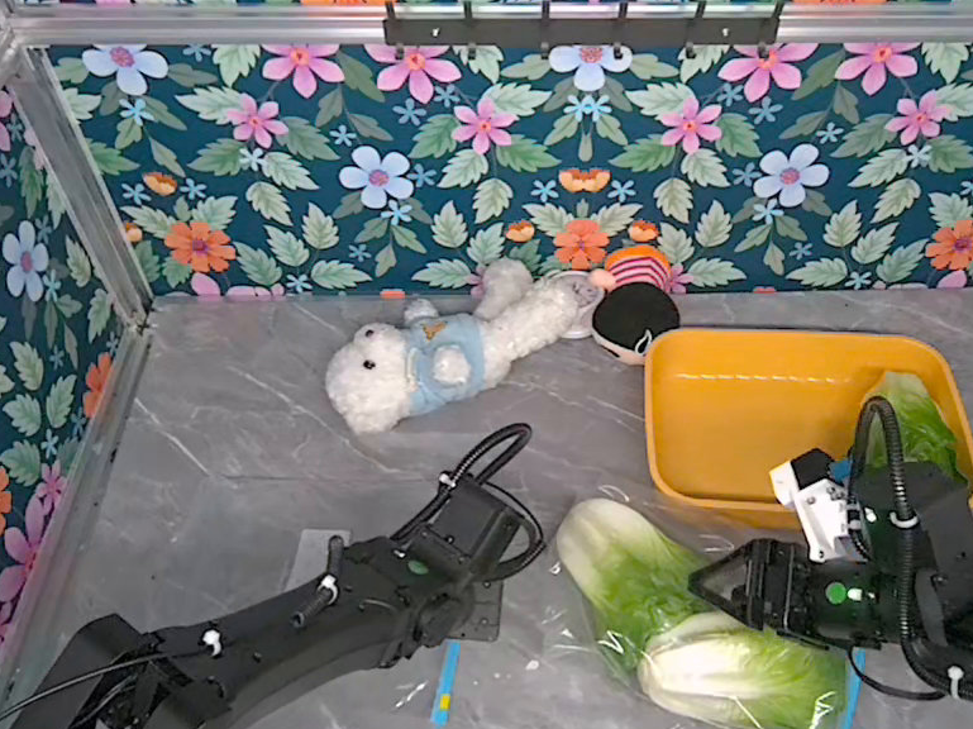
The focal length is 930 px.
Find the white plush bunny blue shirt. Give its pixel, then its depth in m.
(377, 376), 1.040 m
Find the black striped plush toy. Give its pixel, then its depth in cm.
(635, 301), 113.4 cm
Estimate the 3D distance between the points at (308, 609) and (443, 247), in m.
0.713
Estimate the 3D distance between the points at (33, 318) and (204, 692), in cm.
74.4
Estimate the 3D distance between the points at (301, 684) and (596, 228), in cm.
76.0
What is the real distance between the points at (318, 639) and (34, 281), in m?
0.715
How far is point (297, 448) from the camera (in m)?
1.083
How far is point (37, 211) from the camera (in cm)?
104.8
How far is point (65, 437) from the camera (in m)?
1.109
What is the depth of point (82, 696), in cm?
46.4
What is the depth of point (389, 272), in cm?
122.7
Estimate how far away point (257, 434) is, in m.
1.097
